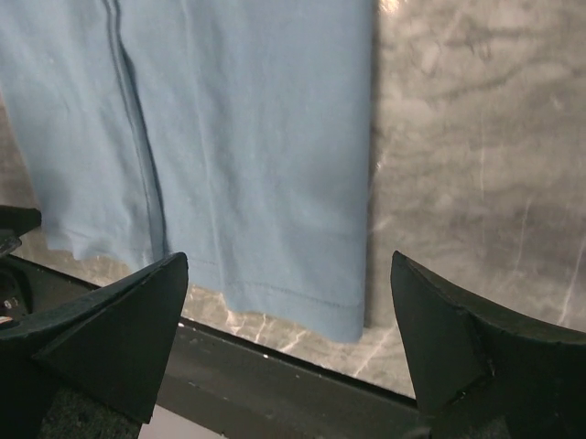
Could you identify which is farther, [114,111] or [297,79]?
[114,111]

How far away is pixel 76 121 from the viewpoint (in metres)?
0.26

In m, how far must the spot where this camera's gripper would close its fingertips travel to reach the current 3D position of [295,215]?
0.06

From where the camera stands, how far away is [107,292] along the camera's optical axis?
0.10 meters

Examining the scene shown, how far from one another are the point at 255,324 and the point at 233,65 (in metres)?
0.17

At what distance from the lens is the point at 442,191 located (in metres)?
0.17

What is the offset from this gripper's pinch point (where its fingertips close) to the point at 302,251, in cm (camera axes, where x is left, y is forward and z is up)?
(-0.7, 6.1, -0.1)

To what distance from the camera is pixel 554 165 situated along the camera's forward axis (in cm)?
14.5

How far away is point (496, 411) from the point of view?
68 millimetres

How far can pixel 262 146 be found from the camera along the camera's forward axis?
0.654 ft

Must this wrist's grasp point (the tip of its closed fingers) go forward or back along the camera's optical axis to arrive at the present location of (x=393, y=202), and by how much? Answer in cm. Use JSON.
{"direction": "forward", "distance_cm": 3.1}

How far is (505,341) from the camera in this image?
0.06 m

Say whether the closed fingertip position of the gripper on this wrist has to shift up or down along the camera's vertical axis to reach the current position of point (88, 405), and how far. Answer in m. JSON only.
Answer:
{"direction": "down", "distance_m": 0.024}

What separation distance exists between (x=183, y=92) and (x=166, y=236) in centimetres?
10.6

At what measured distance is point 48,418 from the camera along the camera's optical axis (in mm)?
70

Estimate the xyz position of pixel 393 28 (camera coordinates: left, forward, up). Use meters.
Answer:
(-0.039, 0.151, 0.080)

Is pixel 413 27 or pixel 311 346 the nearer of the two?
pixel 413 27

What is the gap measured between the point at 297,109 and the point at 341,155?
3.3 cm

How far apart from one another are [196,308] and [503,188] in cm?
22.5

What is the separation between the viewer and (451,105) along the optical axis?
15.3 cm

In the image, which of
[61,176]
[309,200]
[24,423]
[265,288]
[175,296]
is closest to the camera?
[24,423]

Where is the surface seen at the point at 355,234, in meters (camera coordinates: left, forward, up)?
(-0.030, 0.193, -0.009)

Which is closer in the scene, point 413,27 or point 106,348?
point 106,348

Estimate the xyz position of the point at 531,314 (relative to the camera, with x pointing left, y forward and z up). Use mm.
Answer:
(-111, 171, -46)

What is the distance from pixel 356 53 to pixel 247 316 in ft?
0.61

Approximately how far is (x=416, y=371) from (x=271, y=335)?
0.15 m

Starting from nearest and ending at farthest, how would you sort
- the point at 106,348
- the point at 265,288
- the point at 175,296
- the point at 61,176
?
the point at 106,348, the point at 175,296, the point at 265,288, the point at 61,176
